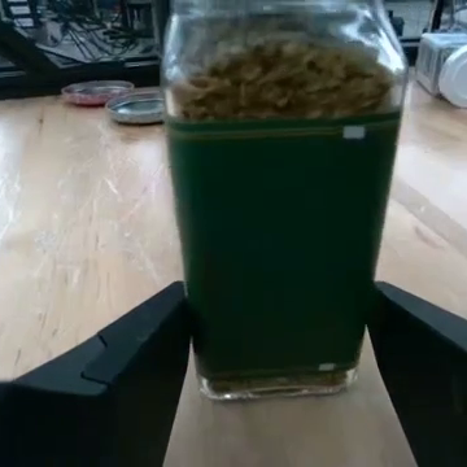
Query: Trimming the picture from its left side, which would disappear sooner: the green-lidded jar at pixel (284, 70) or the white-capped jar at pixel (459, 64)?
Result: the green-lidded jar
Query: For someone opposite the camera, to bring the white-capped jar at pixel (459, 64) closer to the green-lidded jar at pixel (284, 70), should I say move it to your right or left?
Result: right
Query: First claim: the green-lidded jar at pixel (284, 70) is closer to the camera than the white-capped jar at pixel (459, 64). Second claim: the white-capped jar at pixel (459, 64) is closer to the camera than the green-lidded jar at pixel (284, 70). Which should be accepted, the second claim or the first claim?
Result: the first claim
Query: Would an on-camera flash light the white-capped jar at pixel (459, 64) less strongly than the green-lidded jar at pixel (284, 70)?
Result: yes
